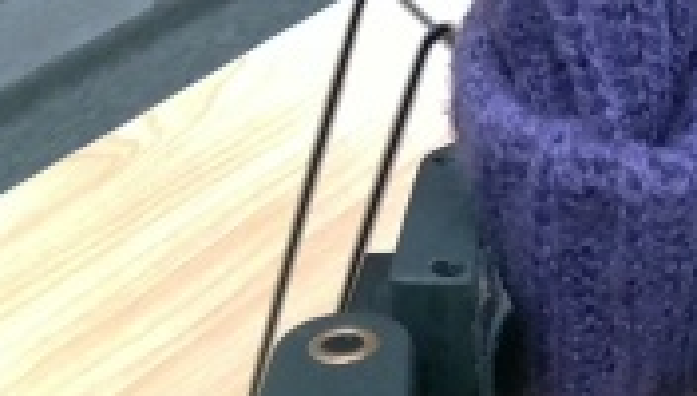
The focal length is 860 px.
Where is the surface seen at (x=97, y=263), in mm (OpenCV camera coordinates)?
(-109, 29, 413)

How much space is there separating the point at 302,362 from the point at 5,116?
1.374 metres

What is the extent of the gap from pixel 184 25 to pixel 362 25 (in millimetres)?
988

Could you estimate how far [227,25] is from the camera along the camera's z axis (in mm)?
1408

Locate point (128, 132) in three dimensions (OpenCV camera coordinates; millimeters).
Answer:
(-108, -34, 462)

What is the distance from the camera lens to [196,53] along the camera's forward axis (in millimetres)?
1376

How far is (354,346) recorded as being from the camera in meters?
0.074

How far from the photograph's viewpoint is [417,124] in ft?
1.420

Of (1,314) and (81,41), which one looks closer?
(1,314)

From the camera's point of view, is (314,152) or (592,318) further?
(314,152)

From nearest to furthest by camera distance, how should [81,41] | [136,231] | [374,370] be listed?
[374,370], [136,231], [81,41]

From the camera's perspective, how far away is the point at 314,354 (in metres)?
0.072

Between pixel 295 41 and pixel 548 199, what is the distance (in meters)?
0.424

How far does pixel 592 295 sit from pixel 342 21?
1.405 feet

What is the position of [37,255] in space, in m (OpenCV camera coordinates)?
(-0.137, 0.025, 0.421)

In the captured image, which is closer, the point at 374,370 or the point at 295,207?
the point at 374,370

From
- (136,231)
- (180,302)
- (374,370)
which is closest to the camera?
(374,370)

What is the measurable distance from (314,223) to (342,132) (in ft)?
0.183

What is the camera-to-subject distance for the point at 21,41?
1.441 m

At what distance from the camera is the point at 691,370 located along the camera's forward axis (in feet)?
0.270

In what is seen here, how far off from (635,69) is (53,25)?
1.485 meters

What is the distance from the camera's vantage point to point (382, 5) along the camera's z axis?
0.492m

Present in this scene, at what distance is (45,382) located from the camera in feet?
1.247
